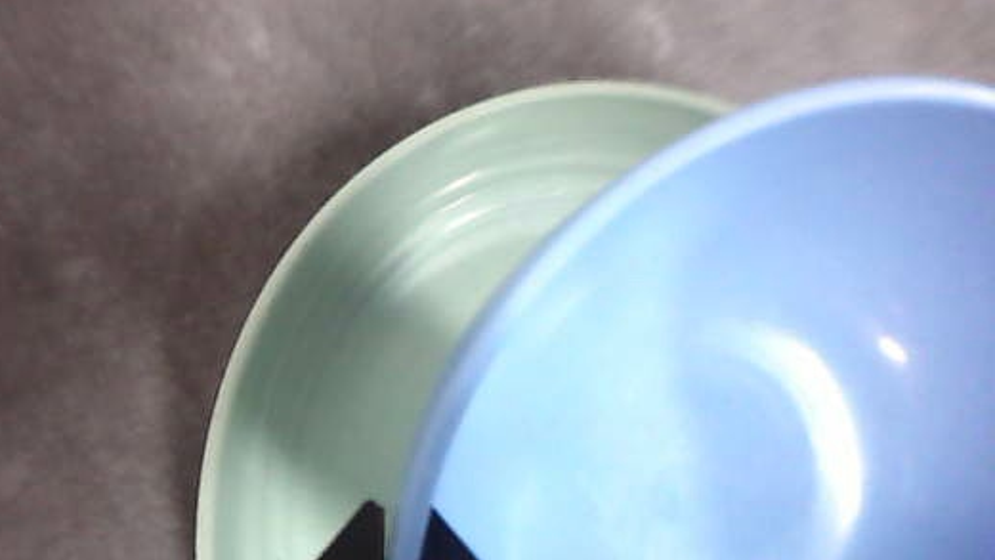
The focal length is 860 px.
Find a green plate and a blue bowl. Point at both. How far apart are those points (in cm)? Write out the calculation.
Green plate: at (365, 308), depth ≈ 19.2 cm
Blue bowl: at (709, 440), depth ≈ 16.2 cm
Gap in the image plane ≈ 7.0 cm
Depth gap = 19.2 - 16.2 = 3.0 cm
Straight-line distance = √(gap in the image plane² + depth gap²) = √(7.0² + 3.0²) = 7.6 cm
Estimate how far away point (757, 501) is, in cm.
16.3
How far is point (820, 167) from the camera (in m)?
0.13
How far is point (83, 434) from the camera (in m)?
0.18
